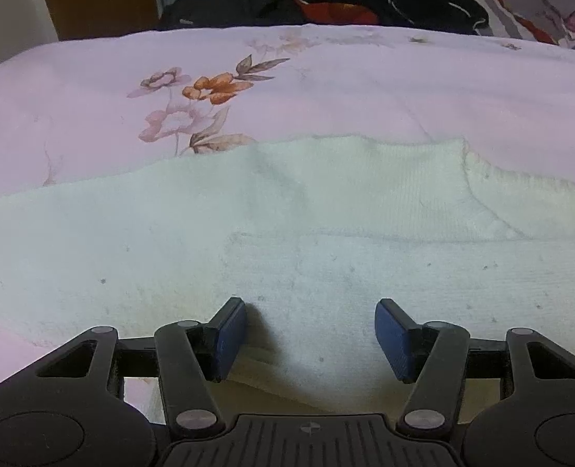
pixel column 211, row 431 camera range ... 5.7 cm
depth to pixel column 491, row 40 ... 33.6 cm
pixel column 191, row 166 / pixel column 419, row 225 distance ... 14.4 cm
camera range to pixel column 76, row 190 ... 24.7 cm
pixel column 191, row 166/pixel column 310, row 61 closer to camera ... pixel column 191, row 166
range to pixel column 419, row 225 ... 18.8 cm
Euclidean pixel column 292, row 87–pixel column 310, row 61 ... 4.7 cm
